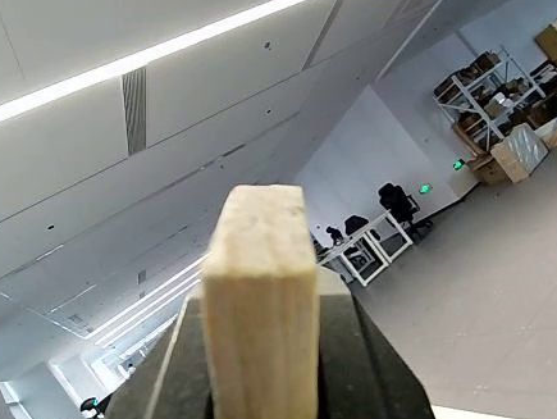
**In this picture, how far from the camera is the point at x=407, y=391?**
Roughly 2.4 inches.

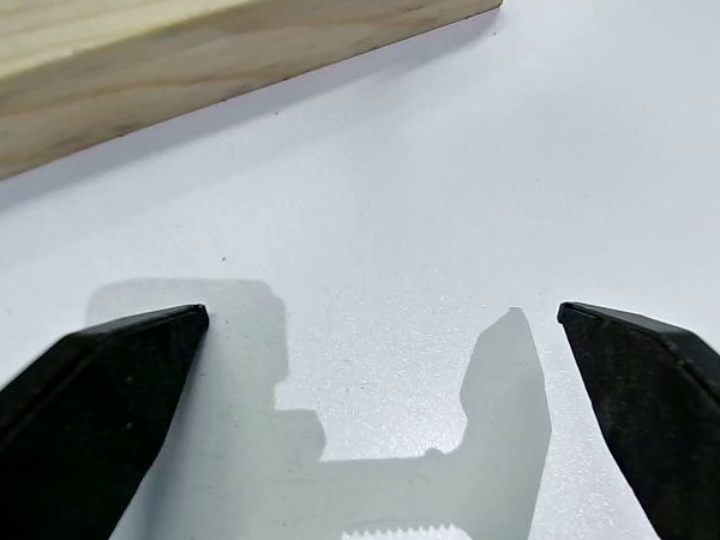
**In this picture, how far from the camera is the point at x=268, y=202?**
Roughly 4.6 inches.

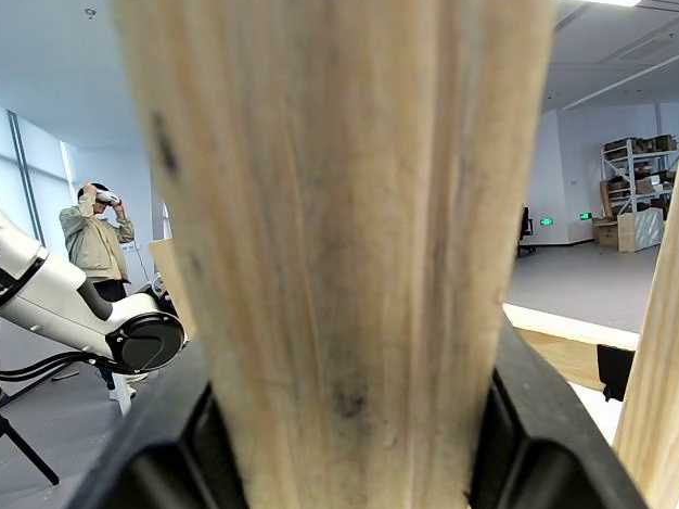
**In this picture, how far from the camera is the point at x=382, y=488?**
Roughly 2.5 inches.

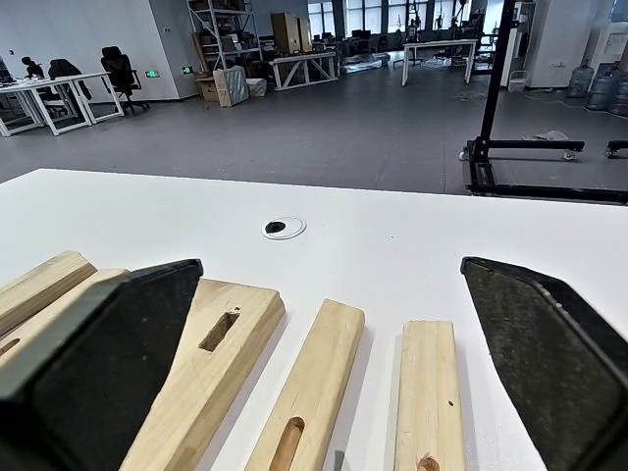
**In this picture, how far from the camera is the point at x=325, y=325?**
Roughly 9.0 inches.

